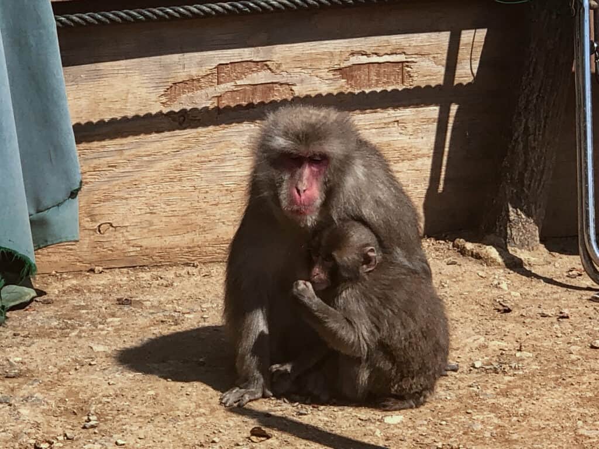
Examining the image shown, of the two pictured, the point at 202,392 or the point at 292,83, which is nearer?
the point at 202,392

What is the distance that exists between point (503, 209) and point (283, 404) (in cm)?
269

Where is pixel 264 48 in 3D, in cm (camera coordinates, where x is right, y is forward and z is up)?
(-22, 635, 108)

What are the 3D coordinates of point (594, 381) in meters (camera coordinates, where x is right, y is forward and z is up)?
(1.37, 4.82, -0.73)

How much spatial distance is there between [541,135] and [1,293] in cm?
341

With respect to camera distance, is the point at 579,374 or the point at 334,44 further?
the point at 334,44

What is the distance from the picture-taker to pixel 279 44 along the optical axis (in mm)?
6375

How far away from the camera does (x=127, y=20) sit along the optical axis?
593 centimetres

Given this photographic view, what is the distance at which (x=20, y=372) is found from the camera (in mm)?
4879

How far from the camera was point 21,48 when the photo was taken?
18.6 ft

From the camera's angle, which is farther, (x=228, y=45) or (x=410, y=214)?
(x=228, y=45)

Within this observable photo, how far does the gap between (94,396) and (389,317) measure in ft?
4.42

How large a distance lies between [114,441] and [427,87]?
3446 millimetres

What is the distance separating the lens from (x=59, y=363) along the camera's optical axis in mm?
5016

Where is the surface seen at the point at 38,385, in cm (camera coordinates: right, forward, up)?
(-119, 472, -73)

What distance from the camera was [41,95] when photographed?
572 cm

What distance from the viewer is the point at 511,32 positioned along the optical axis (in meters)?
6.73

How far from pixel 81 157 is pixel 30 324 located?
3.80 feet

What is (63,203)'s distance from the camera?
590cm

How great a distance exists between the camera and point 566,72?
21.3ft

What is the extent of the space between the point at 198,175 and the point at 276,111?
5.66 ft
